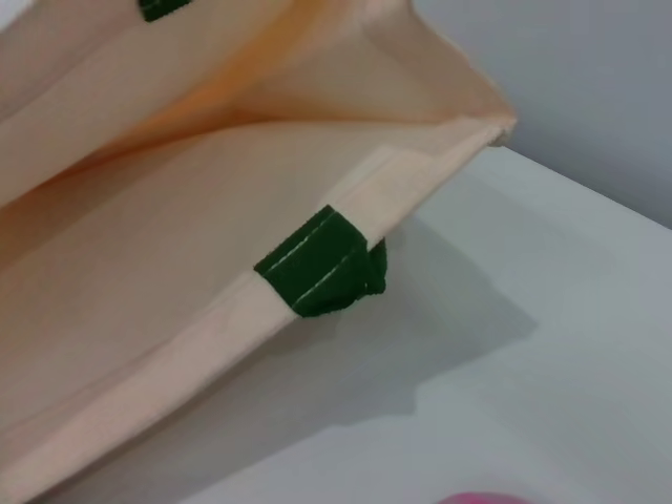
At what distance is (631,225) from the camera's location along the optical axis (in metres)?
0.359

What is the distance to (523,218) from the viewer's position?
1.194ft

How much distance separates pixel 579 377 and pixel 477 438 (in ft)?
0.189

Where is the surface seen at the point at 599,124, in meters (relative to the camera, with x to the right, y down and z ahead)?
(0.158, -0.080, 0.396)

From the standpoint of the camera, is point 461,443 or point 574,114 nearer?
point 461,443

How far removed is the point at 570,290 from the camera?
12.70 inches

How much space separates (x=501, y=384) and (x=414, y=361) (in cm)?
4.0

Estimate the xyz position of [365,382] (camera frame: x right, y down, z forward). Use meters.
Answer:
(0.010, 0.058, 0.285)

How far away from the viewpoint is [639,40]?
0.355 metres

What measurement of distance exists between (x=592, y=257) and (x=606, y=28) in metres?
0.134

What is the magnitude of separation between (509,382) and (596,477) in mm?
51

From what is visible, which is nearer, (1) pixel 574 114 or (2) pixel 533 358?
(2) pixel 533 358

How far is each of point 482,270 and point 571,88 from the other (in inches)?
5.77

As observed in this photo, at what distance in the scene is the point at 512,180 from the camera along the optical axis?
0.393 meters

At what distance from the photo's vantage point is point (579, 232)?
355mm

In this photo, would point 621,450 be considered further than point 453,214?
No

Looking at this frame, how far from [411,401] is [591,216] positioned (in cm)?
16.6

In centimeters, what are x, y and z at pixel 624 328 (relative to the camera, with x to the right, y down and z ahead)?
(13.3, 3.5, 30.4)

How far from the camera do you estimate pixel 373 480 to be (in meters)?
0.250

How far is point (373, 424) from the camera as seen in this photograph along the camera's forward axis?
10.59 inches

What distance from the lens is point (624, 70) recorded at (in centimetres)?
37.0
